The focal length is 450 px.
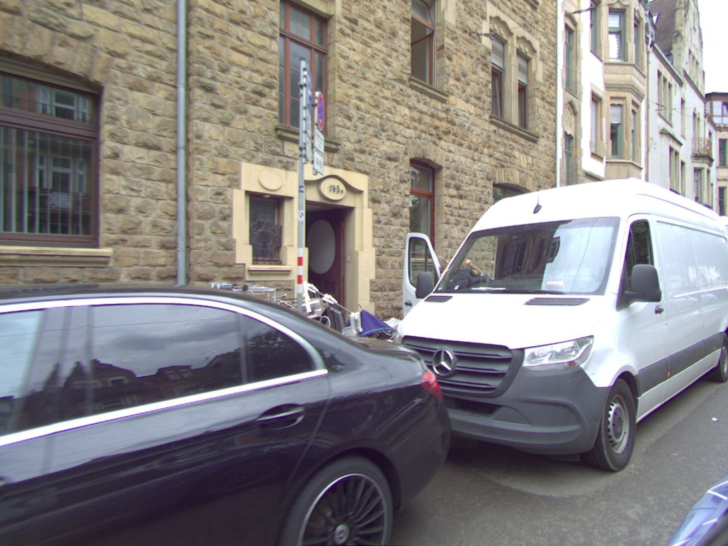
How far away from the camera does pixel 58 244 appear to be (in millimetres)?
5229

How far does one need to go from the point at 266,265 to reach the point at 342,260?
79.7 inches

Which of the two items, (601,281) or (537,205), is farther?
(537,205)

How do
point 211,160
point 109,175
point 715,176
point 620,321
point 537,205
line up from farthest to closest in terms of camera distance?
1. point 715,176
2. point 211,160
3. point 109,175
4. point 537,205
5. point 620,321

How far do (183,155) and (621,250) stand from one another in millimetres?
5146

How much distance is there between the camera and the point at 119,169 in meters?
5.40

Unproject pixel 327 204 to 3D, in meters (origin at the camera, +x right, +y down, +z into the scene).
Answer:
(-0.64, -1.15, 7.80)

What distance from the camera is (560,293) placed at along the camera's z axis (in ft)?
12.2

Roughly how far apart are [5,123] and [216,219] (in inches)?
95.6

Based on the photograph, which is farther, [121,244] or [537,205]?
[121,244]

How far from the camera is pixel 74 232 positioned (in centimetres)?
534

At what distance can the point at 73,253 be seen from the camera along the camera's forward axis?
503cm

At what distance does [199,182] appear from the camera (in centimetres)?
590

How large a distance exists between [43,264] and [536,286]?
510cm

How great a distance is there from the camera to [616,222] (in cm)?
421

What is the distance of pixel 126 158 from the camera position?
546 centimetres

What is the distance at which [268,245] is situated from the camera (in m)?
6.91

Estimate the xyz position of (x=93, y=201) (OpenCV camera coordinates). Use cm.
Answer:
(-330, -84, 547)

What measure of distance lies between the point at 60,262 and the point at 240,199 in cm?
229

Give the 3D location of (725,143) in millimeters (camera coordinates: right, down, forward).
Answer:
(27063, -9352, 34012)

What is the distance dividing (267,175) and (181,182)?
4.09ft

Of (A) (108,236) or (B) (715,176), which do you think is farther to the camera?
(B) (715,176)

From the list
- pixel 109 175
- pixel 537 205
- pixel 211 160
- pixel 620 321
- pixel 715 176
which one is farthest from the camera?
pixel 715 176
